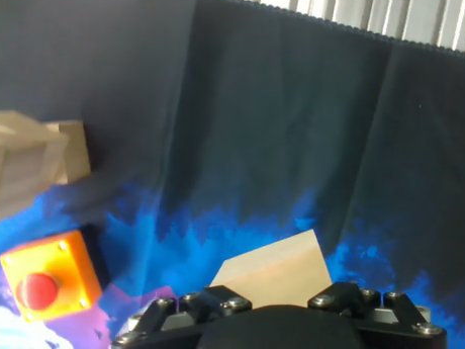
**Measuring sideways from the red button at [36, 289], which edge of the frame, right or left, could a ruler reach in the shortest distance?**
left

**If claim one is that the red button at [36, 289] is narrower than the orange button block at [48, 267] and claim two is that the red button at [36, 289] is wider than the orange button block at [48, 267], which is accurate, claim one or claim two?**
claim one

